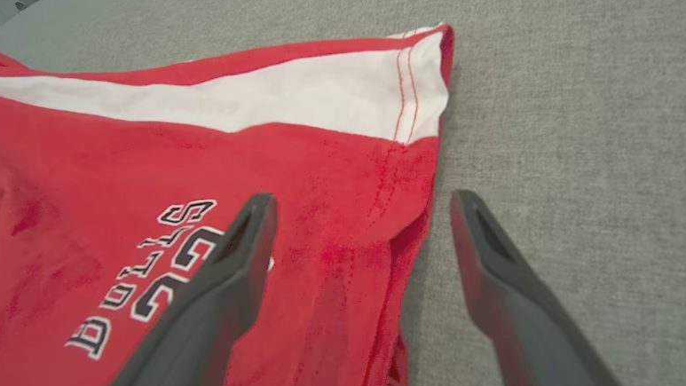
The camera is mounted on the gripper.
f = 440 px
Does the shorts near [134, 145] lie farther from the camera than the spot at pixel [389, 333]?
yes
